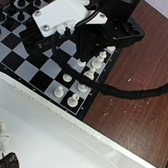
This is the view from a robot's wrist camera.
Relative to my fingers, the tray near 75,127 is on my left.
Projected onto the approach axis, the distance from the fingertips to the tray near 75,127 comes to 10.1 cm.
